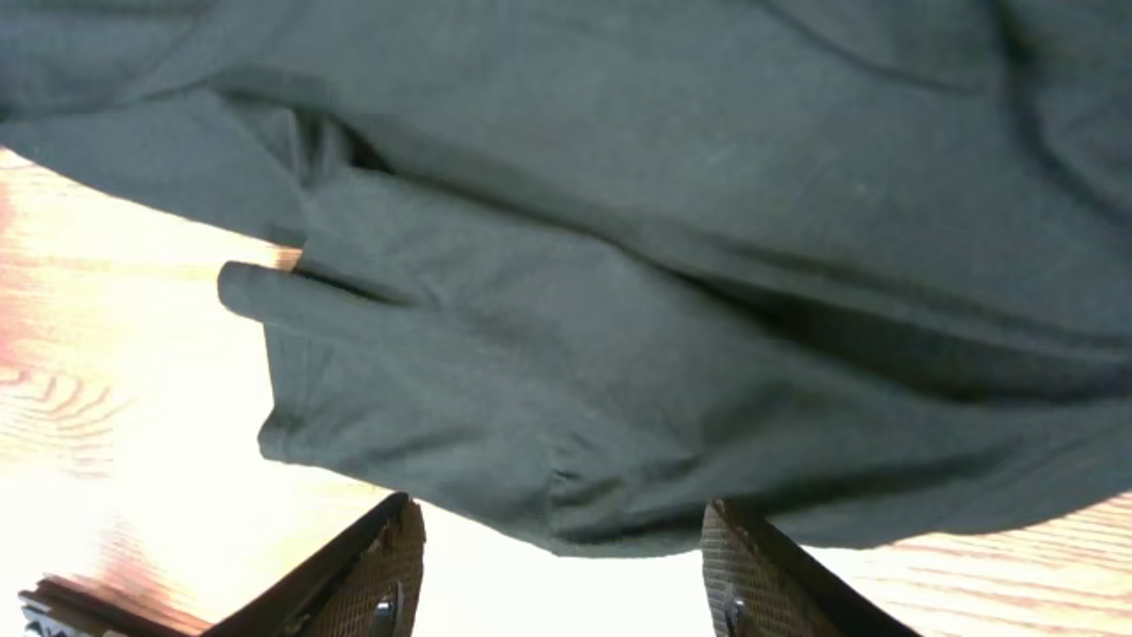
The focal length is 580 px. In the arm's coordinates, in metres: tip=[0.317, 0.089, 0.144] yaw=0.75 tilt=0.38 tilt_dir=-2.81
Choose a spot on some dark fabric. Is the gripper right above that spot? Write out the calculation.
Dark fabric: at (713, 237)
Spot straight below the gripper: (692, 306)
Gap right in the image ≈ 0.007 m
Gap up in the image ≈ 0.028 m
Image right, in the arm's axes = (cos(yaw), sin(yaw)) = (cos(0.75), sin(0.75)) = (0.732, 0.682)
Image up, in the arm's axes = (-sin(yaw), cos(yaw)) = (-0.682, 0.732)
Move = gap right · image right + gap up · image up = 0.007 · (0.732, 0.682) + 0.028 · (-0.682, 0.732) = (-0.014, 0.025) m
Target = tip + move = (0.317, 0.089) + (-0.014, 0.025) = (0.303, 0.114) m
Distance to move = √((-0.014)² + 0.025²) = 0.029 m
Lined up (within 0.02 m)? 0.029 ≥ 0.02, so no
